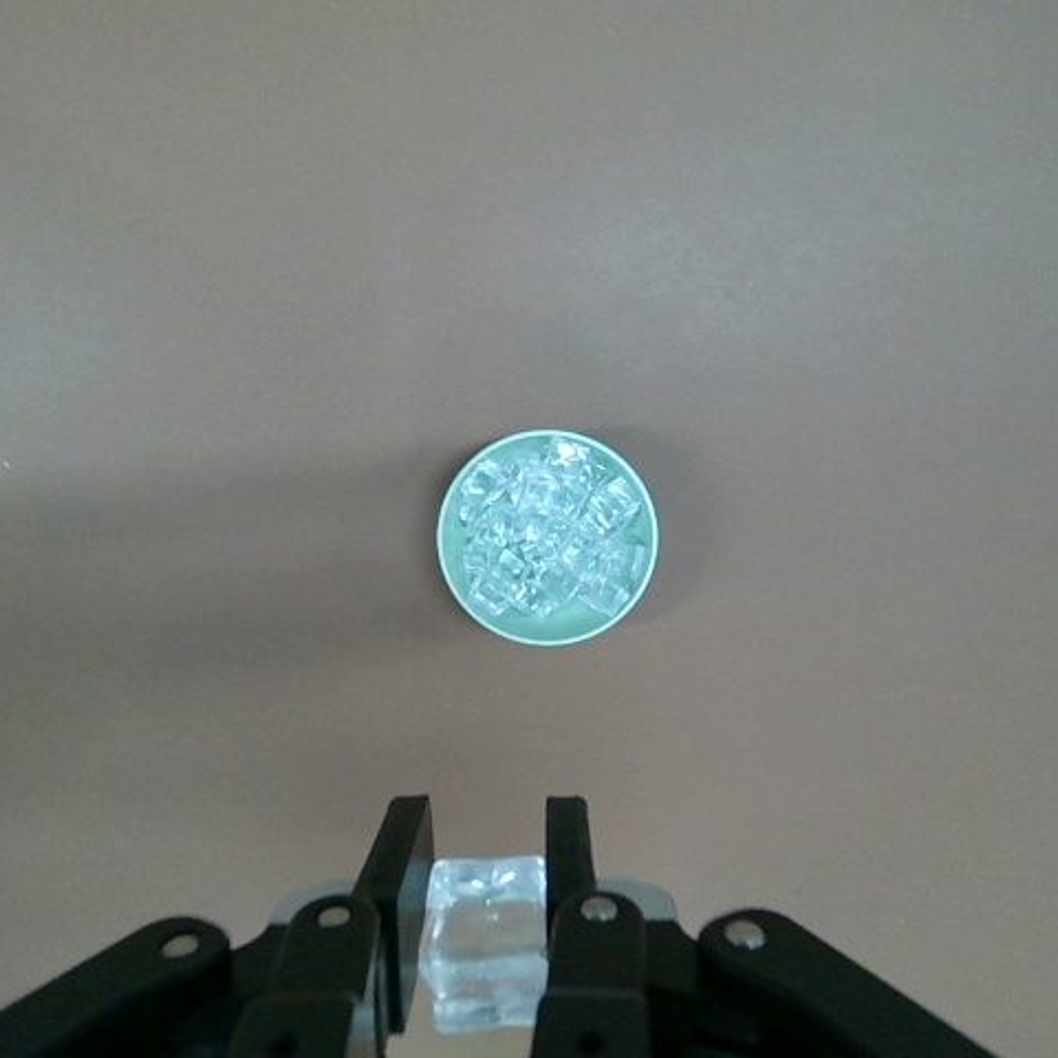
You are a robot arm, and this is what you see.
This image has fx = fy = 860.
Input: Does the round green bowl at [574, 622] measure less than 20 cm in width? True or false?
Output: True.
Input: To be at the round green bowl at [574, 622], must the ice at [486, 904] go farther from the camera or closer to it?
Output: Farther.
